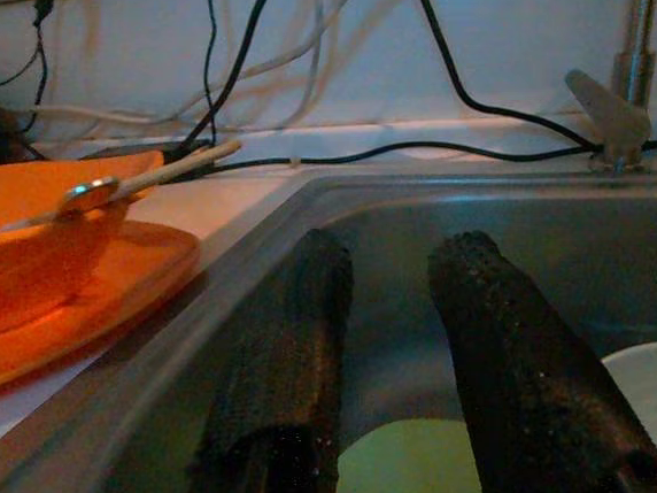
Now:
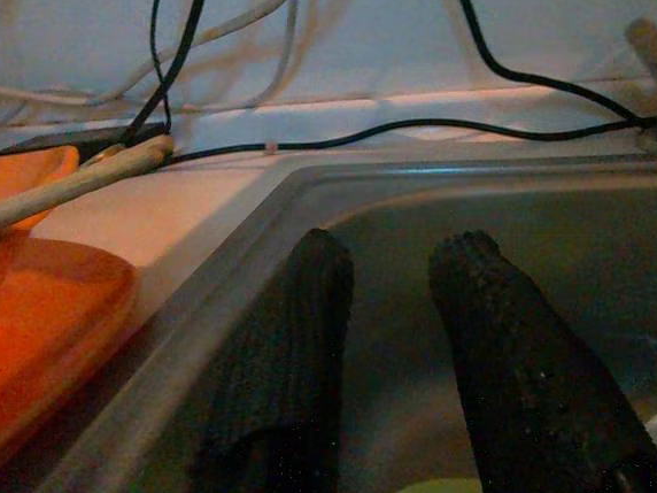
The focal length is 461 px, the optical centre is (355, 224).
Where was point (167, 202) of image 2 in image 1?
[211, 201]
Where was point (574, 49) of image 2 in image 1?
[540, 89]
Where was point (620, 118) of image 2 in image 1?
[577, 145]
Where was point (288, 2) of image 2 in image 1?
[312, 50]
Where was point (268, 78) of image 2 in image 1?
[294, 106]
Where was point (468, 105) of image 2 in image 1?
[455, 131]
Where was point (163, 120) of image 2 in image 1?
[209, 137]
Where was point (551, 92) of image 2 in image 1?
[521, 123]
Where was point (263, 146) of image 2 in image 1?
[288, 160]
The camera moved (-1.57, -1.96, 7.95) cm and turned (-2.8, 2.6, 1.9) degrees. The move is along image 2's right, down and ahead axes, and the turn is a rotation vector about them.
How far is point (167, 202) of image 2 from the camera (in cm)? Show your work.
In image 1: (211, 201)
Lens distortion: small
Corrected for the turn = (211, 201) rotated by (2.8, -2.6, -1.9) degrees = (186, 183)
Parallax in x = 186 − 167 = 19 px
Pixels from centre = 186 − 355 = -169 px
Depth = (focal length × move right − pixels from centre × move ahead) ÷ parallax = (461 × (-1.57) − (-169) × 7.95) ÷ 19 = (-723.77 − (-1343.55)) ÷ 19 = 619.78 ÷ 19 = 32.6 cm
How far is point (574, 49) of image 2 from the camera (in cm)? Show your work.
In image 1: (540, 89)
Lens distortion: small
Corrected for the turn = (540, 89) rotated by (2.8, -2.6, -1.9) degrees = (514, 61)
Parallax in x = 514 − 574 = -60 px
Pixels from centre = 514 − 355 = 159 px
Depth = (focal length × move right − pixels from centre × move ahead) ÷ parallax = (461 × (-1.57) − 159 × 7.95) ÷ (-60) = (-723.77 − 1264.05) ÷ (-60) = -1987.82 ÷ (-60) = 33.1 cm
